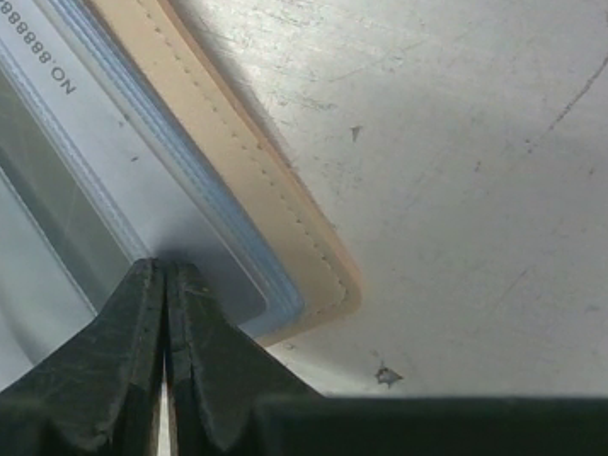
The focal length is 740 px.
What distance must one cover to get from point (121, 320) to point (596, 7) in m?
0.086

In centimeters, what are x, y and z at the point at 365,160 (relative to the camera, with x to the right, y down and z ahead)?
(1.1, -1.2, 13.9)

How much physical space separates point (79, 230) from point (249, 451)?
0.117 m

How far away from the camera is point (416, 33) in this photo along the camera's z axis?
12.7 cm

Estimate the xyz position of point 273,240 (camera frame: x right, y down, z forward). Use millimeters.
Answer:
(-6, 2, 146)

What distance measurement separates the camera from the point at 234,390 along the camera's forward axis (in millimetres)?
82

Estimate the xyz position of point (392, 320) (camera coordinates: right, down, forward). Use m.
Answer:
(0.017, 0.018, 0.152)

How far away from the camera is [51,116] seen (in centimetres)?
13.6

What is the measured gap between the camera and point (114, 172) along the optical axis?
0.457 ft

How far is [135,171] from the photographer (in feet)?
0.457

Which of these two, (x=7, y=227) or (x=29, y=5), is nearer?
(x=29, y=5)

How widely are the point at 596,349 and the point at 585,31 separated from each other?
5.8cm

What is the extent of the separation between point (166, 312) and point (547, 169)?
68 millimetres

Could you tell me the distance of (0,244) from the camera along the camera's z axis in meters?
0.150

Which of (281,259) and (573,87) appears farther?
(281,259)

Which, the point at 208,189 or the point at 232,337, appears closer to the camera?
the point at 232,337

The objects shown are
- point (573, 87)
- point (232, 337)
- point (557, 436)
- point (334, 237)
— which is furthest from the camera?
point (334, 237)

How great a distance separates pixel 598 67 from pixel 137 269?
3.30 inches

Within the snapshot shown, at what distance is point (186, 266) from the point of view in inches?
5.41

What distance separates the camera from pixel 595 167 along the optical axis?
0.130m

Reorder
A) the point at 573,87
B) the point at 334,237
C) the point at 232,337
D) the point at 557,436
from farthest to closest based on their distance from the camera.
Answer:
the point at 334,237, the point at 573,87, the point at 232,337, the point at 557,436

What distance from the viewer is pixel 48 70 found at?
0.434 ft

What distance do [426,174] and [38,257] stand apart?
8.0 centimetres
